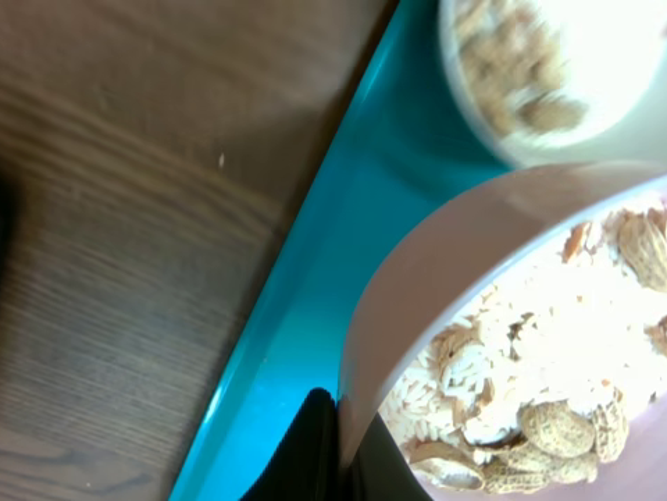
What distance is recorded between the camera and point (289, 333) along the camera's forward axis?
0.21 metres

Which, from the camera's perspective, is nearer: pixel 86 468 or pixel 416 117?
pixel 416 117

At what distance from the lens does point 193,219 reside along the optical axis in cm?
19.7

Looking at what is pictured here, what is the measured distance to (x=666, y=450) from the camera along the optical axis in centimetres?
11.3

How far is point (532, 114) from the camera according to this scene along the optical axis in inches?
7.03

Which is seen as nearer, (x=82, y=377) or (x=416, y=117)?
(x=416, y=117)

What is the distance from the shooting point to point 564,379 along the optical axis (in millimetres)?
111

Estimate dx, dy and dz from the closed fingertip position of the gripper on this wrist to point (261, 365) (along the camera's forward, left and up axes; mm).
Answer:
(121, 34, -21)

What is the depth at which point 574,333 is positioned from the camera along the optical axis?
0.11m

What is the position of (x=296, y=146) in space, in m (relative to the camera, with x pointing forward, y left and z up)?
(0.191, 0.016, 0.044)

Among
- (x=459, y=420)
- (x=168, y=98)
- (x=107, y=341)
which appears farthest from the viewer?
(x=107, y=341)

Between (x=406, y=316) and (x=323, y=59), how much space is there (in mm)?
137

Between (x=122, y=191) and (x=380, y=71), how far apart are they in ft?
0.38

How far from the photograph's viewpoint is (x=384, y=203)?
0.650 ft

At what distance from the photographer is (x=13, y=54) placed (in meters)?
0.17

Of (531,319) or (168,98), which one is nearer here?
(531,319)

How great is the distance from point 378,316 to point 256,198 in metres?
0.12

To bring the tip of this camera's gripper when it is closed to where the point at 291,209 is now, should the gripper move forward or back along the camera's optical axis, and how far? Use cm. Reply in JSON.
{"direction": "forward", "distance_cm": 10.4}

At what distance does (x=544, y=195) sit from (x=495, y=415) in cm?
6.6

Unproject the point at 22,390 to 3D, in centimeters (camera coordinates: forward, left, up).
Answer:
(21.5, 14.8, -6.7)

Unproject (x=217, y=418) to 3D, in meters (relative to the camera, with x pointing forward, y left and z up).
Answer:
(0.220, 0.057, -0.082)

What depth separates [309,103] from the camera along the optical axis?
0.19 metres

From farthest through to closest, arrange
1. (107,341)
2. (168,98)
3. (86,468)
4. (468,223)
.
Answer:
(86,468) → (107,341) → (168,98) → (468,223)

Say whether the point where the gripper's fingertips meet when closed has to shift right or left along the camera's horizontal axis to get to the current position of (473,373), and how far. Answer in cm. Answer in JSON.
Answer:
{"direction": "right", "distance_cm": 3.4}

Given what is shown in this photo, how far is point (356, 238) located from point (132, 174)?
0.10 m

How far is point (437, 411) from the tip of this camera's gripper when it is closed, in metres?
0.04

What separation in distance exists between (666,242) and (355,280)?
12.8 centimetres
